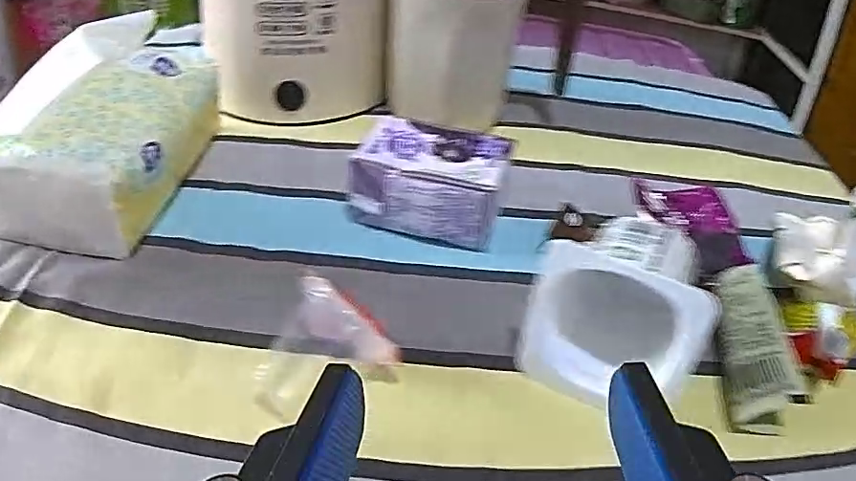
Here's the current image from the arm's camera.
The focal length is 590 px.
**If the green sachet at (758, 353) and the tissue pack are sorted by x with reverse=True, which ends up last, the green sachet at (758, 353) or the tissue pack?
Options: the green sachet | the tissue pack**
the tissue pack

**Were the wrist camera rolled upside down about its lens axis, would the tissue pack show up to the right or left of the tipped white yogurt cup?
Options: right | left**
right

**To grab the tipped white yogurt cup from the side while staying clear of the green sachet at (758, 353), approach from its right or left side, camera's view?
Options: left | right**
left

